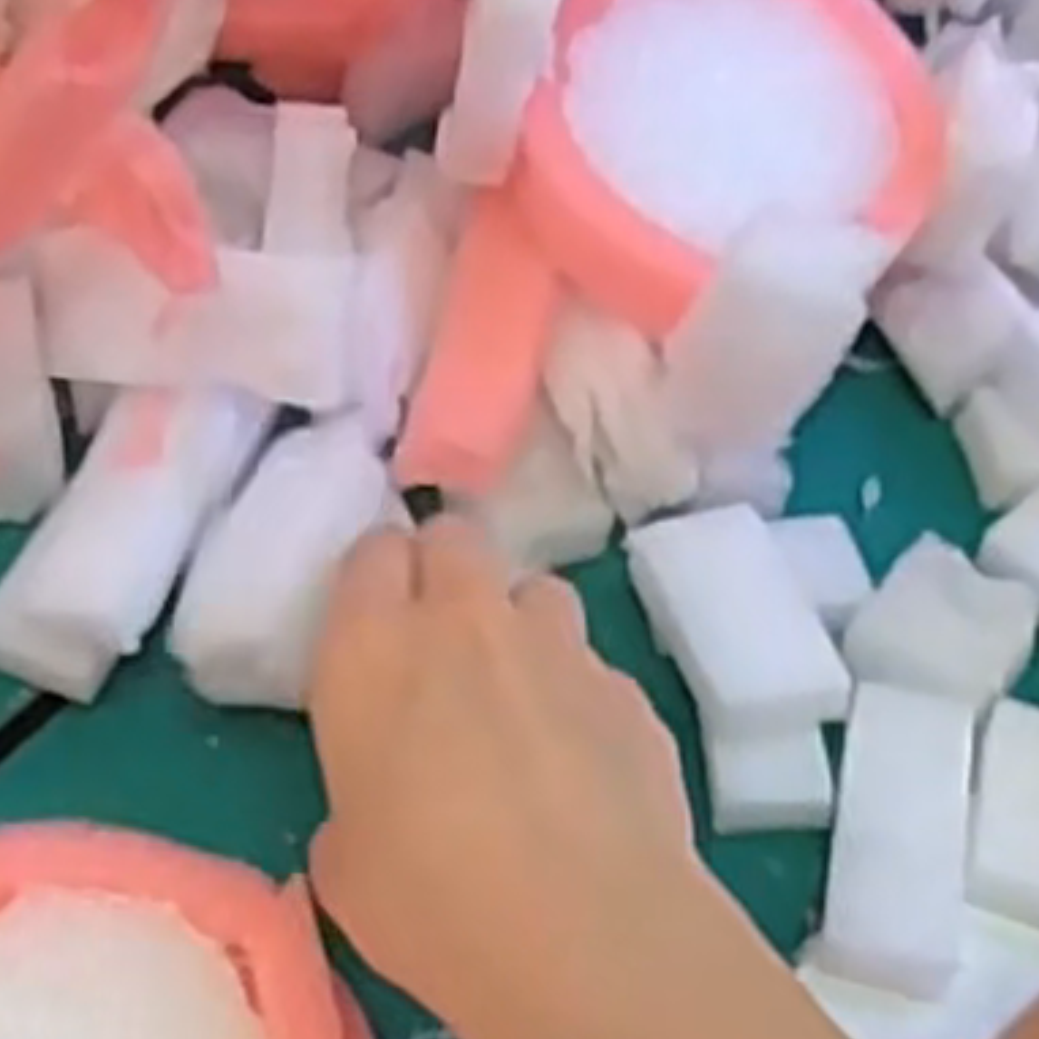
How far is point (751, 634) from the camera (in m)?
0.416
